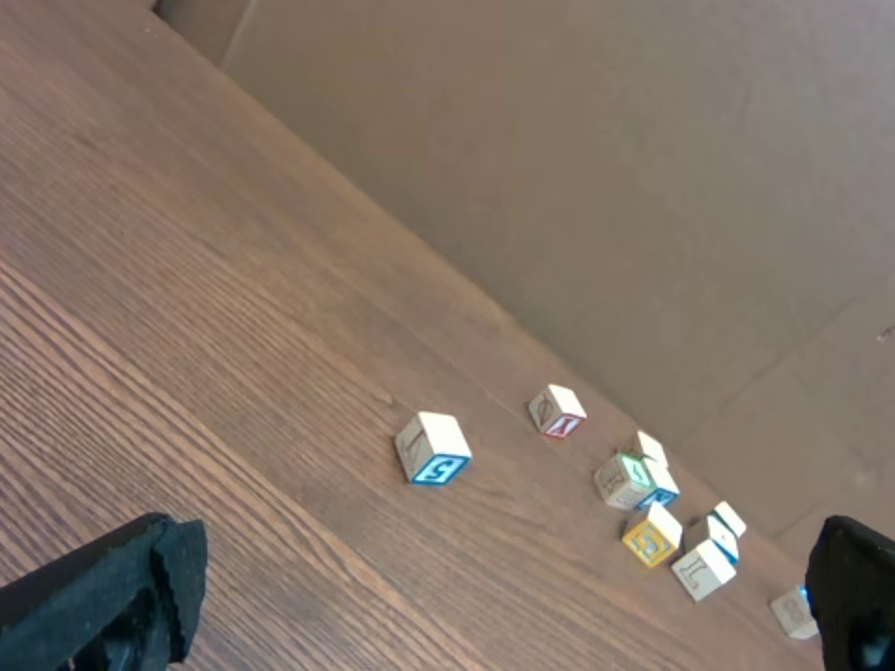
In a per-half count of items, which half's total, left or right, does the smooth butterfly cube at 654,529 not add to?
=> Left.
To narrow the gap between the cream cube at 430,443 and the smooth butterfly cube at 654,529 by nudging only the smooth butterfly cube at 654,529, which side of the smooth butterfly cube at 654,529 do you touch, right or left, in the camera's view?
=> Right.
